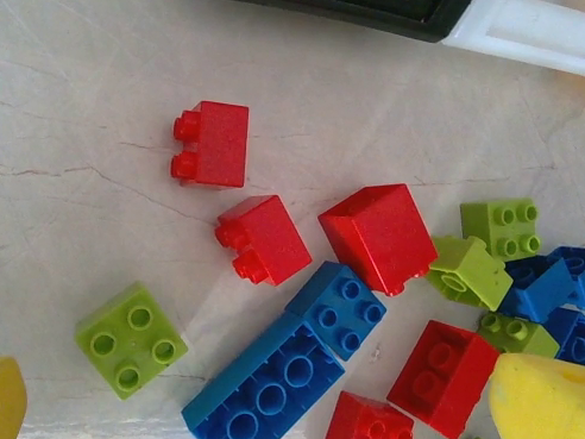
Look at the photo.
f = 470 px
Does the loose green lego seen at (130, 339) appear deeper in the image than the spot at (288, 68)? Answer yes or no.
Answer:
no
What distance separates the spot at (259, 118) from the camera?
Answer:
21.4 cm
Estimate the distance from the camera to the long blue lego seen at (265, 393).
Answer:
19.9 cm
